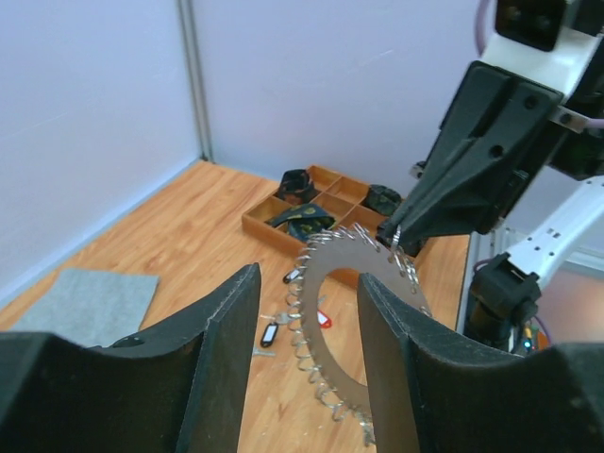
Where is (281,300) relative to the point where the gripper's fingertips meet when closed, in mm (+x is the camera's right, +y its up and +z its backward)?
(-45, -105, -498)

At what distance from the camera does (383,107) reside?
2.552ft

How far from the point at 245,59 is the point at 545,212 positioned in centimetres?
74.0

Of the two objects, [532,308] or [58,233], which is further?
[58,233]

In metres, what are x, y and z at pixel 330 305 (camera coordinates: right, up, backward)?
(0.040, -0.131, -0.644)

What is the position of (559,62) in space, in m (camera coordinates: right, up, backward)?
(0.150, 0.100, -0.218)

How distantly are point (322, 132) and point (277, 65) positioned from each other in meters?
0.18

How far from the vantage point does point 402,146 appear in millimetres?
811

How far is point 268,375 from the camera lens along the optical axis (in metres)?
0.54

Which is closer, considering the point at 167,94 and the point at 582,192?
the point at 582,192

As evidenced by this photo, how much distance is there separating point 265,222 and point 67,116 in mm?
407

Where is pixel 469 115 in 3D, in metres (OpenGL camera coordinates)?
(0.102, 0.072, -0.230)

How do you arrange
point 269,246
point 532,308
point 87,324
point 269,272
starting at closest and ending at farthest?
point 532,308, point 87,324, point 269,272, point 269,246

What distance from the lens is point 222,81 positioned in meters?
0.90

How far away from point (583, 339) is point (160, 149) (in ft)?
3.10

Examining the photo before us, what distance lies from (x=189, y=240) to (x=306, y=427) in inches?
17.12

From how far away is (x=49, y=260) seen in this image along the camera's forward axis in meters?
0.69

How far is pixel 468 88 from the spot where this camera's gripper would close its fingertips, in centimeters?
17.2

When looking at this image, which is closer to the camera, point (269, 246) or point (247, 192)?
point (269, 246)

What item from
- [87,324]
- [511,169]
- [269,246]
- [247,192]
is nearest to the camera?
[511,169]

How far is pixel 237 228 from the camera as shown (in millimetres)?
789

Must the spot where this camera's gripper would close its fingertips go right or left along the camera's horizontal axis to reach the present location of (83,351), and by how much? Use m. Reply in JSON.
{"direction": "left", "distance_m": 0.024}

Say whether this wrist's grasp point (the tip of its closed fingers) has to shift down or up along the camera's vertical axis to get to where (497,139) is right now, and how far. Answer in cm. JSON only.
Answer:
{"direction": "up", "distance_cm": 7.3}

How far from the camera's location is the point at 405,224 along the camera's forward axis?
0.22 m

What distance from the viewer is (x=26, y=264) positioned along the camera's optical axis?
65.8 centimetres

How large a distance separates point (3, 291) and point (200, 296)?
337mm

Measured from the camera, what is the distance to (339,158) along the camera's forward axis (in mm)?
892
